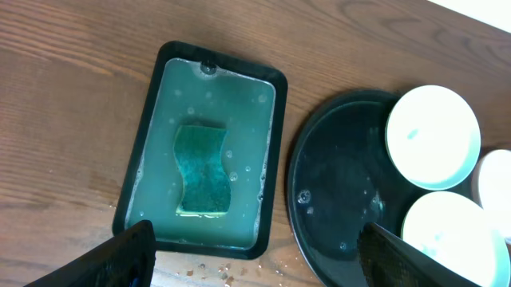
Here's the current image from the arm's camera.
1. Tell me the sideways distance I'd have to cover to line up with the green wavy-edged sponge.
73 mm to the left
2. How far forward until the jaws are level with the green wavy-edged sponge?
224 mm
